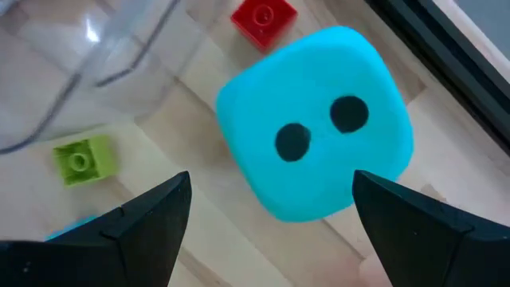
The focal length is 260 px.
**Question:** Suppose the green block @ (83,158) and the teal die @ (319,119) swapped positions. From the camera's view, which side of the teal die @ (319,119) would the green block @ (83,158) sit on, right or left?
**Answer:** Right.

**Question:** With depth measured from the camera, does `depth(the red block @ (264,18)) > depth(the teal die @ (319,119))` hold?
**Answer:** Yes.

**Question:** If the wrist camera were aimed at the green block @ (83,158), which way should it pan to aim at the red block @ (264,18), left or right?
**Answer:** Right.

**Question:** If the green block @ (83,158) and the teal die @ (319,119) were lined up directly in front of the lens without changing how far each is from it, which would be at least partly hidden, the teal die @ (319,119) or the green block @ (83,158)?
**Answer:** The green block.

